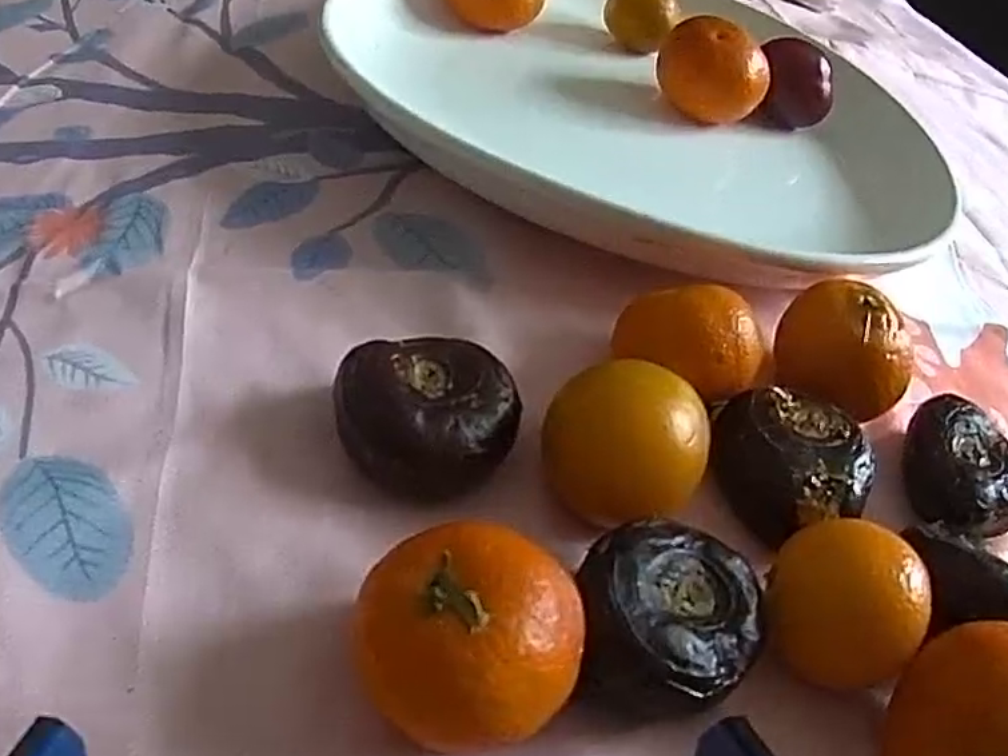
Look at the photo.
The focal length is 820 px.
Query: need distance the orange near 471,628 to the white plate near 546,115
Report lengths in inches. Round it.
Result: Around 9 in, point to point.
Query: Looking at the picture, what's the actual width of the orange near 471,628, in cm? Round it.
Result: It's about 4 cm across.
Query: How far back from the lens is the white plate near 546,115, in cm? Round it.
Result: Estimated at 28 cm.
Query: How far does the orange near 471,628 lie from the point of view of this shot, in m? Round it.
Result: Roughly 0.13 m.
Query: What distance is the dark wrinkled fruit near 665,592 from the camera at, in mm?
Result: About 147 mm.
